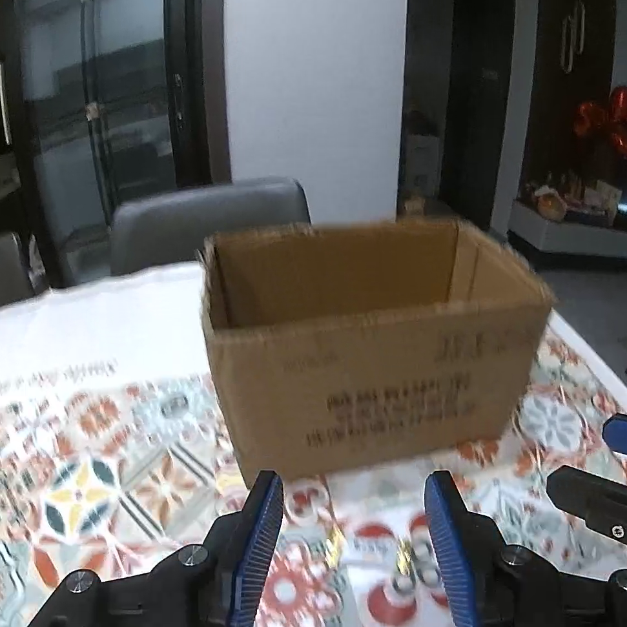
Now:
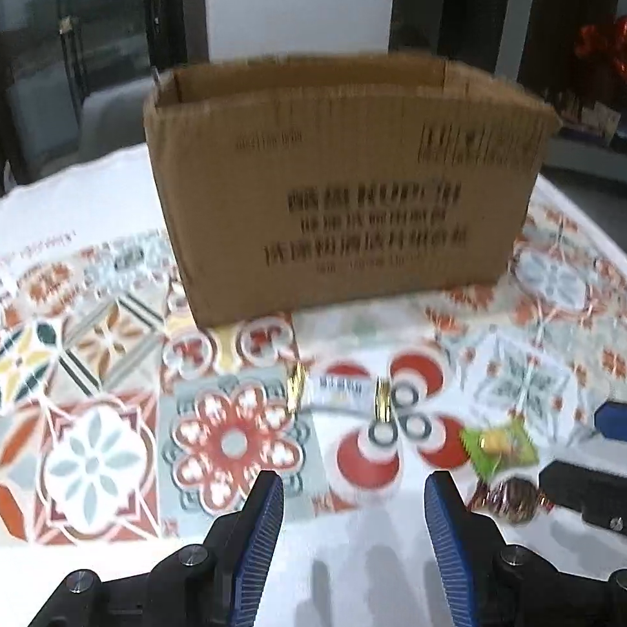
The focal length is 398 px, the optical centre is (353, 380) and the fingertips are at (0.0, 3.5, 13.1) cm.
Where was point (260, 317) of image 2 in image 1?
[299, 478]
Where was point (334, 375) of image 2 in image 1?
[365, 537]
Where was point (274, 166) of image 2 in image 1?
[315, 379]
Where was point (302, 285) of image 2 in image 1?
[337, 457]
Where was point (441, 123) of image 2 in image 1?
[455, 332]
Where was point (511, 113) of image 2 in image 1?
[516, 312]
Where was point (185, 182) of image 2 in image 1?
[242, 391]
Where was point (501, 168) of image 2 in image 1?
[507, 354]
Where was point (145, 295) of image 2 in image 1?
[195, 447]
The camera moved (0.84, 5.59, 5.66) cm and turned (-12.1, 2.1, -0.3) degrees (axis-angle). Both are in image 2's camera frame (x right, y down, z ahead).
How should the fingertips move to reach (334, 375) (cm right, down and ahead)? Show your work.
Match in image 1: (365, 537)
Lens distortion: too large to triangulate
Estimated depth ~ 22.6 cm
Right of the camera = (x - centre x) * depth / focal length = (334 - 353) * 22.6 / 398 = -1.1 cm
Down from the camera = (y - centre y) * depth / focal length = (375 - 380) * 22.6 / 398 = -0.3 cm
Offset = (right, down, depth) - fingertips = (-1.1, -0.3, 22.6) - (0.0, 3.5, 13.1) = (-1.1, -3.8, 9.5) cm
Between the fingers? no
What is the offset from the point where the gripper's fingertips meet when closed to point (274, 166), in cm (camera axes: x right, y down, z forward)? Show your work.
Match in image 1: (315, 379)
Lens distortion: too large to triangulate
Estimated depth ~ 17.5 cm
Right of the camera ~ -4.0 cm
Down from the camera ~ -10.6 cm
Offset = (right, down, depth) - fingertips = (-4.0, -10.6, 17.5) - (0.0, 3.5, 13.1) = (-4.0, -14.1, 4.4) cm
Between the fingers? no
